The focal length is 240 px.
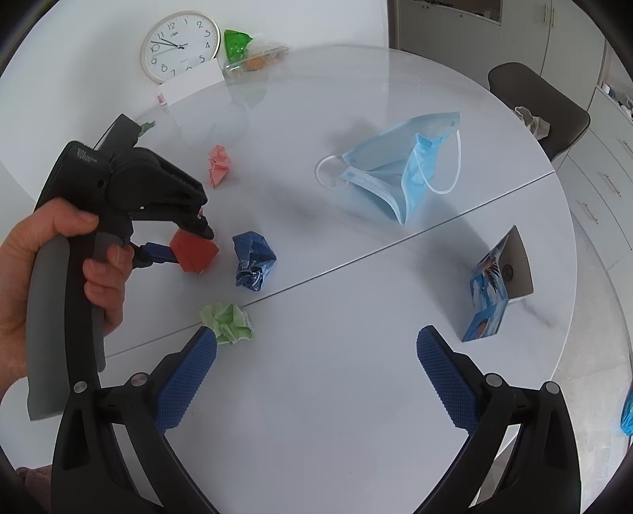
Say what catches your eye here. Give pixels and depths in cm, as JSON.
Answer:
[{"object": "crumpled blue wrapper", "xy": [253, 259], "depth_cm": 20.7}, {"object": "small blue carton", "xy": [496, 285], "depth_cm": 14.9}]

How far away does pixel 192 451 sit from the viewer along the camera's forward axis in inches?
5.95

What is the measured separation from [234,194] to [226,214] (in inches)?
1.29

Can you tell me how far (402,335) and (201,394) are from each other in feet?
0.601

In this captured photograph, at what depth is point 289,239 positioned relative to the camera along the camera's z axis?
9.45 inches

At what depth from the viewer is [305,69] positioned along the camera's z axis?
48.1cm

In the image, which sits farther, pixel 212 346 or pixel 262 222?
pixel 262 222

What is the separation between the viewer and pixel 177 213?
173 millimetres

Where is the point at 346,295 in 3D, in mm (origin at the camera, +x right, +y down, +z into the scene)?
(26, 30, 206)

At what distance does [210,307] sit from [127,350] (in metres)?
0.147

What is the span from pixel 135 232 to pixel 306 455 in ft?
1.153

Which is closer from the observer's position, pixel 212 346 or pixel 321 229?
pixel 212 346

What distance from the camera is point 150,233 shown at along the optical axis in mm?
277

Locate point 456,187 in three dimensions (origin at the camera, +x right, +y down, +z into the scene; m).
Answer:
(0.166, -0.086, 0.246)

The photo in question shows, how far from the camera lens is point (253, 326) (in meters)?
0.204

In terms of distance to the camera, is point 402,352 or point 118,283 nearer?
point 118,283

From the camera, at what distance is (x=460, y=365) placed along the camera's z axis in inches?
2.86

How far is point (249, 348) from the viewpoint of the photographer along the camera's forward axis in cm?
19.5
